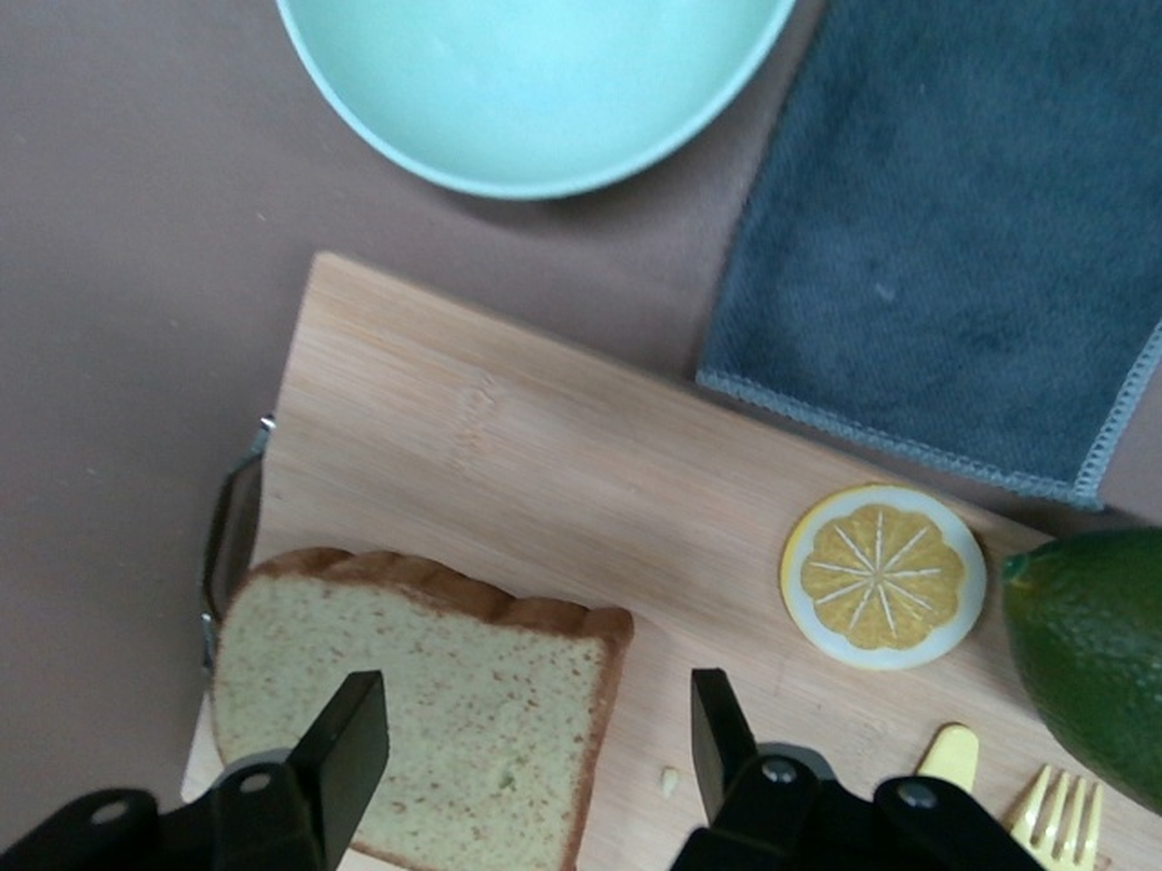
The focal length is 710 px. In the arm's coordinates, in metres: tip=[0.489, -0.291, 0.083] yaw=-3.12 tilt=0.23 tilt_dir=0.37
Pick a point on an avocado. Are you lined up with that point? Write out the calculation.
Avocado: pixel (1095, 657)
Where the gripper would land: (596, 577)
Error right in the image ~ 0.124 m
Error up in the image ~ 0.008 m (measured in the arm's xy plane; from this camera angle, the point appears below the landing spot)
Image right, in the arm's axes = (cos(yaw), sin(yaw)) = (cos(-3.12), sin(-3.12)) = (-1.000, -0.022)
Image up, in the arm's axes = (-sin(yaw), cos(yaw)) = (0.022, -1.000)
Move = error right * image right + error up * image up = 0.124 * (-1.000, -0.022) + 0.008 * (0.022, -1.000) = (-0.124, -0.011) m
Target = tip + move = (0.489, -0.291) + (-0.124, -0.011) = (0.365, -0.302) m
Length of the move = sqrt((-0.124)**2 + (-0.011)**2) = 0.124 m
Lined up (within 0.02 m)? 0.124 >= 0.02, so no
